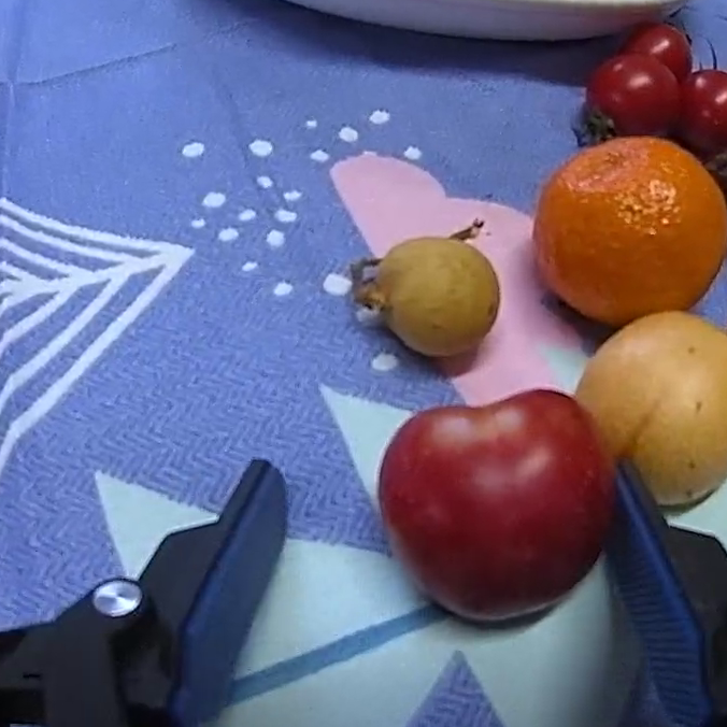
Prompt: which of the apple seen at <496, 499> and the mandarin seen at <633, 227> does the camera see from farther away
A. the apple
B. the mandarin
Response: B

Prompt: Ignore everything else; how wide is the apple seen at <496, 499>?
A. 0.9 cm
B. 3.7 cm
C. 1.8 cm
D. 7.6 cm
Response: B

